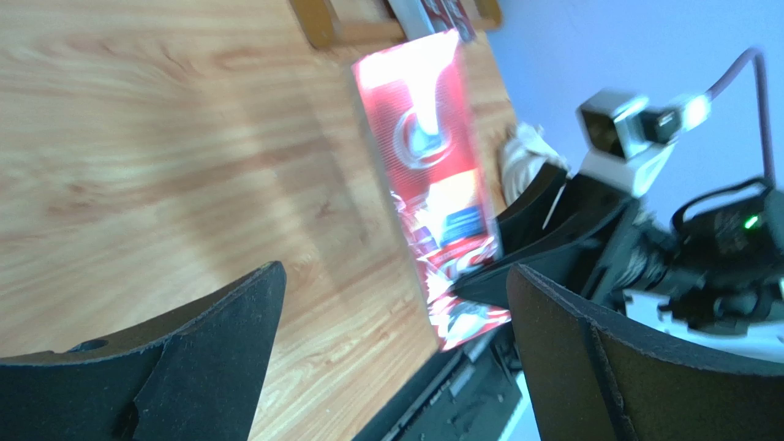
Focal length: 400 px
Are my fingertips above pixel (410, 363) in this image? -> Yes
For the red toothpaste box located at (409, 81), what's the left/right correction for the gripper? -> Right by 0.006m
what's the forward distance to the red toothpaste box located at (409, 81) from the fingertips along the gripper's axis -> ~0.111m
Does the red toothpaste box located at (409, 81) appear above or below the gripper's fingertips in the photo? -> Above
